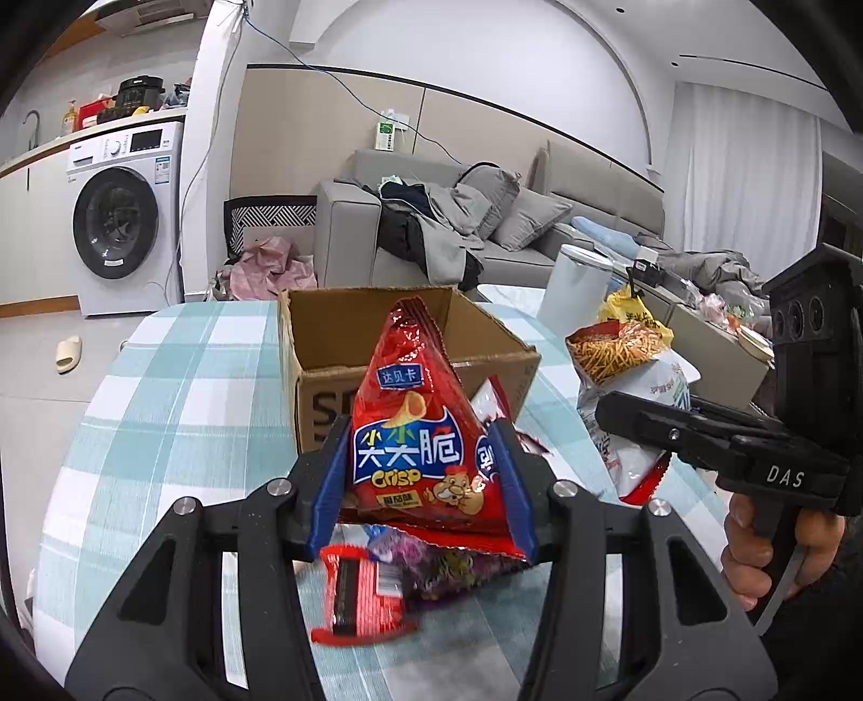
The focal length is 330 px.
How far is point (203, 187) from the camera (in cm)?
127.2
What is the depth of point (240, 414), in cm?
36.3
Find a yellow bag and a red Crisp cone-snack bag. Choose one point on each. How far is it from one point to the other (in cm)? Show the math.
Yellow bag: pixel (624, 308), depth ≈ 102.5 cm
Red Crisp cone-snack bag: pixel (424, 473), depth ≈ 10.1 cm
Offset across the image ≈ 73.8 cm
Depth offset = 102.5 - 10.1 = 92.4 cm
Total distance = √(offset across the image² + depth offset²) = √(73.8² + 92.4²) = 118.3 cm
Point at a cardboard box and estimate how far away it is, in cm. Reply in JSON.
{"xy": [328, 329], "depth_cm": 43.2}
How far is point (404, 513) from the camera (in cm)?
10.1
